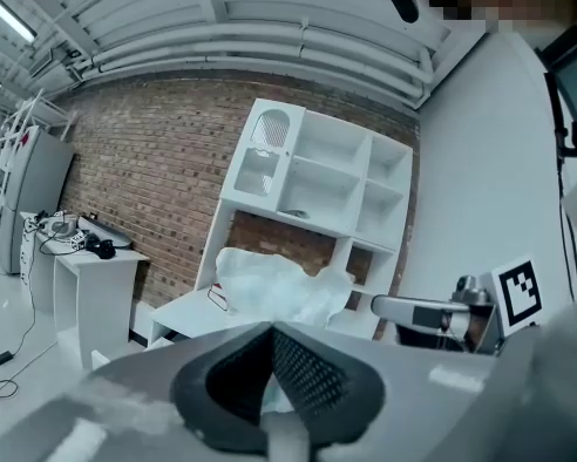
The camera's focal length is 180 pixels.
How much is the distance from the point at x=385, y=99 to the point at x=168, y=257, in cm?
Around 215.5 centimeters.

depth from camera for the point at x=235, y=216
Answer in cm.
Around 113.1 centimeters.

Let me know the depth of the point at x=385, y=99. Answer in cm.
About 123.1 centimeters from the camera.

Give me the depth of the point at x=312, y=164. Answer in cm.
Depth: 90.0 centimeters.

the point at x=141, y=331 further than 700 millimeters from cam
yes

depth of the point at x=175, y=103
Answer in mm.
Approximately 1166 millimeters.

